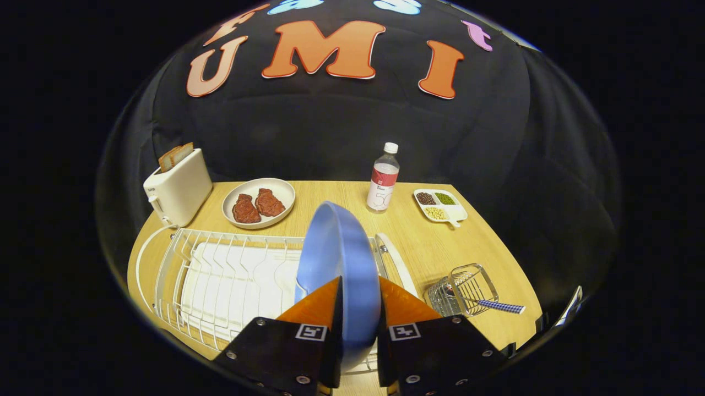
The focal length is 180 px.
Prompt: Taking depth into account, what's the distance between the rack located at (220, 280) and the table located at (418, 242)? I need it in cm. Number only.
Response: 41.9

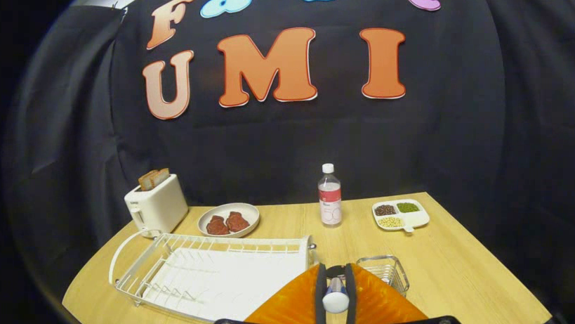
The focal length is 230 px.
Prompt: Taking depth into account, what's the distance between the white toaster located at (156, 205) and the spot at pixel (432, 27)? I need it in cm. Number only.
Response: 112.3

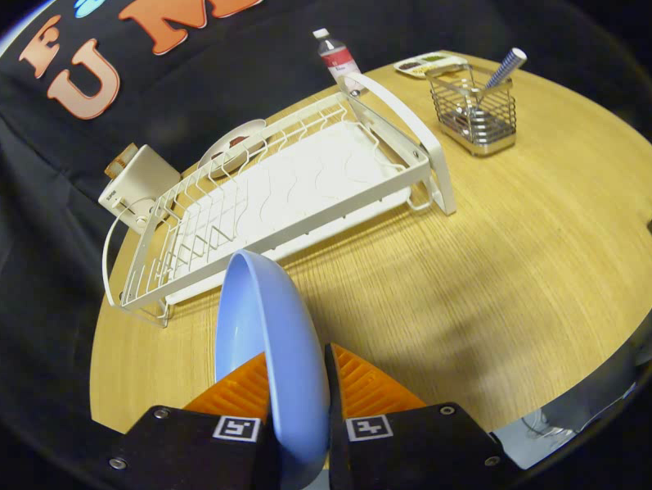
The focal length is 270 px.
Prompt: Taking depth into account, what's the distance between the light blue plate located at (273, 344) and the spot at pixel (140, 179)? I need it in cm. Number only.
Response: 54.8

